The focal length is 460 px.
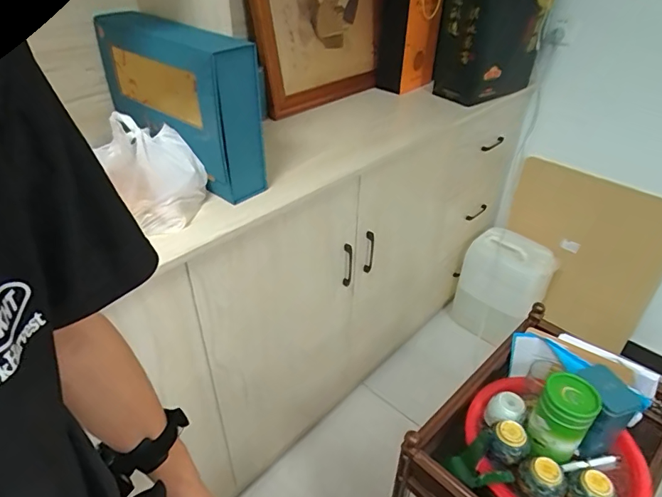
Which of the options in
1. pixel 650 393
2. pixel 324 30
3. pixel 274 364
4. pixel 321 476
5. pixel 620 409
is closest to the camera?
pixel 620 409

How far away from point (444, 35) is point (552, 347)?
814 millimetres

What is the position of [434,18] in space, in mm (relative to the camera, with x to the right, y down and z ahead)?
(266, -591, 1180)

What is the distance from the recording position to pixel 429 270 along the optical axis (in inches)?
55.50

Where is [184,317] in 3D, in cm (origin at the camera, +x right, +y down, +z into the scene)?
(-26.2, 12.3, 82.1)

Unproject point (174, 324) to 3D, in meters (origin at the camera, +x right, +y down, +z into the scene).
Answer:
(-0.276, 0.134, 0.809)

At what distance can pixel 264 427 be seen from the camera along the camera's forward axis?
3.721 ft

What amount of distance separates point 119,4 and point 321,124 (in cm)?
47.1

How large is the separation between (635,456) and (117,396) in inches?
32.37

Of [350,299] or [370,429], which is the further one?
[370,429]

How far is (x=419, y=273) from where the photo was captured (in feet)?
4.502

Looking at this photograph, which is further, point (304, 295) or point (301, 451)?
point (301, 451)

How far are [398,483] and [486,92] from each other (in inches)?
36.48

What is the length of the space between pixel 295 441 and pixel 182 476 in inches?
36.26

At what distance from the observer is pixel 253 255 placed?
860 millimetres

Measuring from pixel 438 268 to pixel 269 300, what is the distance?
0.725 metres

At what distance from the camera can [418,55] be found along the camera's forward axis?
4.053 ft

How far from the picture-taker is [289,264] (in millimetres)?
938

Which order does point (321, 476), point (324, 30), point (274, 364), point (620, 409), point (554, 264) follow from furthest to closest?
point (554, 264) → point (321, 476) → point (324, 30) → point (274, 364) → point (620, 409)

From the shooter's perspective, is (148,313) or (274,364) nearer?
(148,313)

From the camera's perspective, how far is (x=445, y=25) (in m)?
1.167

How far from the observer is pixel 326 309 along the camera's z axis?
111.4cm

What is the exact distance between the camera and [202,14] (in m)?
0.772
